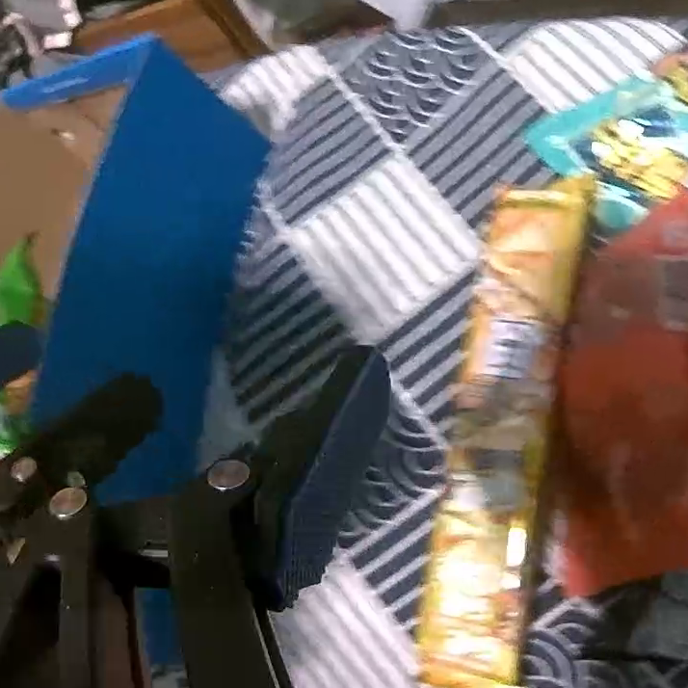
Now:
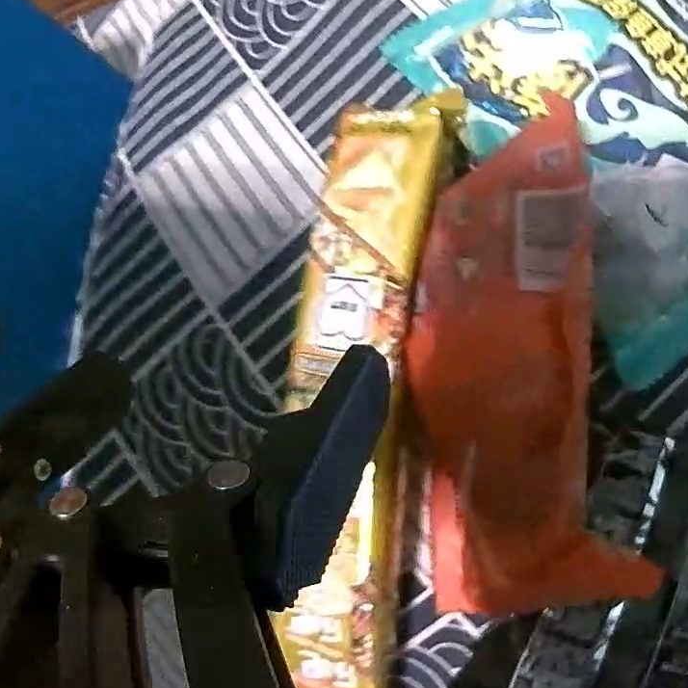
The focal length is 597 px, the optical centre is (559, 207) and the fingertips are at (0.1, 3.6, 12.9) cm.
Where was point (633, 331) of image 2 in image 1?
out of view
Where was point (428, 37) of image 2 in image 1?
[563, 129]
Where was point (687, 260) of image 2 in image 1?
out of view
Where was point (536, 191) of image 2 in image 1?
[664, 256]
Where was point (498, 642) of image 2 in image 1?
[623, 611]
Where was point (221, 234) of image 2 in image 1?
[374, 283]
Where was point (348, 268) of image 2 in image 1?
[511, 313]
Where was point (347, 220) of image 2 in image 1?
[509, 276]
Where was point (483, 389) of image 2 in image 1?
[630, 406]
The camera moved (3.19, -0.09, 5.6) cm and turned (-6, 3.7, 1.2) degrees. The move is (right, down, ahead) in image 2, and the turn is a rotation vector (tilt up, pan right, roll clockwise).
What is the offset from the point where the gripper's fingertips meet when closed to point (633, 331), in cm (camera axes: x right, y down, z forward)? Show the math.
In image 1: out of view, so can't triangulate
Depth by eye ≈ 18.9 cm
Right of the camera = (x − centre x) × depth / focal length = (633 − 559) × 18.9 / 597 = 2.3 cm
Down from the camera = (y − centre y) × depth / focal length = (331 − 207) × 18.9 / 597 = 3.9 cm
Offset = (right, down, depth) − fingertips = (2.3, 3.9, 18.9) − (0.1, 3.6, 12.9) = (2.2, 0.3, 6.0) cm
Between the fingers? no
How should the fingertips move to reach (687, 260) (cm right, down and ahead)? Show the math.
In image 1: out of view, so can't triangulate
Depth by eye ≈ 19.0 cm
Right of the camera = (x − centre x) × depth / focal length = (687 − 559) × 19.0 / 597 = 4.1 cm
Down from the camera = (y − centre y) × depth / focal length = (260 − 207) × 19.0 / 597 = 1.7 cm
Offset = (right, down, depth) − fingertips = (4.1, 1.7, 19.0) − (0.1, 3.6, 12.9) = (4.0, -1.9, 6.1) cm
Between the fingers? no
